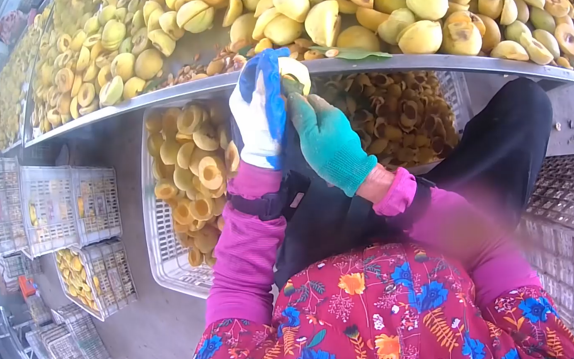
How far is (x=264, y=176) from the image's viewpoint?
0.938 feet

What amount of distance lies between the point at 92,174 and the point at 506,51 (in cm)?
139.9

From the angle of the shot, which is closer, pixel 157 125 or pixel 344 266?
pixel 344 266

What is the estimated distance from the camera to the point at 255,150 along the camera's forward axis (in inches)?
10.81

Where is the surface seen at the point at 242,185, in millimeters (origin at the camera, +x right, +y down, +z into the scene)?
(-51, 7, 288)

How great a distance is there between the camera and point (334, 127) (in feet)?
0.819

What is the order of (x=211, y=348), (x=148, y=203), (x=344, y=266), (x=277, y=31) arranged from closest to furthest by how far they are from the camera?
(x=211, y=348)
(x=344, y=266)
(x=277, y=31)
(x=148, y=203)

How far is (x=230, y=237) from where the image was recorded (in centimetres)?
30.6

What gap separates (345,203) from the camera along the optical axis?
0.376 metres

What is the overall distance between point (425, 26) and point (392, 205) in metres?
0.242

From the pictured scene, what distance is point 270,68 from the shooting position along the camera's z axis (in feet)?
0.812

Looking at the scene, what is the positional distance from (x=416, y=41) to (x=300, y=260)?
38.7 centimetres

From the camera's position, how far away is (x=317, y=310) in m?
0.234

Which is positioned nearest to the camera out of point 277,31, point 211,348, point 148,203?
point 211,348

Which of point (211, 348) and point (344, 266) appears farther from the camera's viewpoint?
point (344, 266)

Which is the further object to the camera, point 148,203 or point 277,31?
point 148,203

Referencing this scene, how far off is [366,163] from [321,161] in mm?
46

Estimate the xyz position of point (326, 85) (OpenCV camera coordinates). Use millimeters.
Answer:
(91, -220, 566)

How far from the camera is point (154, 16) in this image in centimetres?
40.0

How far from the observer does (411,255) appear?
0.250m

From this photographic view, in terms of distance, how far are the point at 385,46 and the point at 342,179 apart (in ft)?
0.822

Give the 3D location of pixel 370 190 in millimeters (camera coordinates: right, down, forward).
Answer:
(84, 12, 250)

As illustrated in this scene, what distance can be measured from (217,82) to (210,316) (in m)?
0.336
